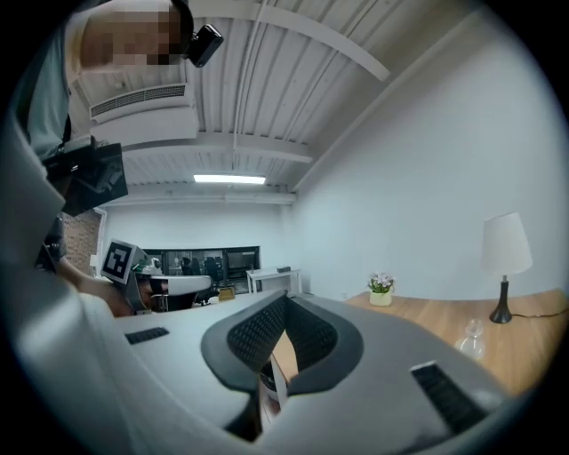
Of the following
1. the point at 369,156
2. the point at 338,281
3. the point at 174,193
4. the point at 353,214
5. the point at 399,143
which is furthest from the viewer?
the point at 174,193

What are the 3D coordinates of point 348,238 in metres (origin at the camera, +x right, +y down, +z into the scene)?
(0.878, 0.180, 1.718)

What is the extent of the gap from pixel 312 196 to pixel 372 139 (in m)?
1.438

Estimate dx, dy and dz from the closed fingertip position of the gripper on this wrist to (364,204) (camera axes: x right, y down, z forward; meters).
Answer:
(0.950, -0.294, 1.342)

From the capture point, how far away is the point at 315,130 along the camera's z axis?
6.044 feet

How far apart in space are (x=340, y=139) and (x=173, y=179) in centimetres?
357.6

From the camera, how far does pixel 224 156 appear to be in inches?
88.97

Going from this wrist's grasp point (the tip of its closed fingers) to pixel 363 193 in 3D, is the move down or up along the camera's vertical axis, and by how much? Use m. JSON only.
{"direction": "up", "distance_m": 0.432}

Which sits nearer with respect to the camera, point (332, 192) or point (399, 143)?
point (399, 143)

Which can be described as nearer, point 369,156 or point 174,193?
point 369,156

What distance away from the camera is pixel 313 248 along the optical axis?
8.353 ft

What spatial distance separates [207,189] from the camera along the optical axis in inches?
105.16

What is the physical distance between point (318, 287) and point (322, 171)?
210.4 centimetres

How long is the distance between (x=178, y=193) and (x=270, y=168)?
2063mm

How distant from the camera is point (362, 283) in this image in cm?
149.9

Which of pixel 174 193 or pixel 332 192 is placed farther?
pixel 174 193

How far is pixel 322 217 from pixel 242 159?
1.832 m

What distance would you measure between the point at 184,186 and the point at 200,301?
268.8 cm

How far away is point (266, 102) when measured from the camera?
1.341 meters

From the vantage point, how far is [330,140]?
1.698 metres

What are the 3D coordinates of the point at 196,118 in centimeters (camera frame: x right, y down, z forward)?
(-106.5, -129.4, 120.7)

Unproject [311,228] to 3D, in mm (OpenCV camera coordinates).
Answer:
(536, 69, 2587)

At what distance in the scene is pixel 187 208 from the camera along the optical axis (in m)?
3.118

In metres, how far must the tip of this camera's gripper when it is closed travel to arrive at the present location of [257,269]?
3.488

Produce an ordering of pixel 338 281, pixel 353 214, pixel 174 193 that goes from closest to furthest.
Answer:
pixel 353 214, pixel 338 281, pixel 174 193

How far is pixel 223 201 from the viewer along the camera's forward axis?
112.80 inches

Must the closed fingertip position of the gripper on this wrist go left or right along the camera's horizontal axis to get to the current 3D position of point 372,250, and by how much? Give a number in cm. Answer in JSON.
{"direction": "right", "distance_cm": 101.9}
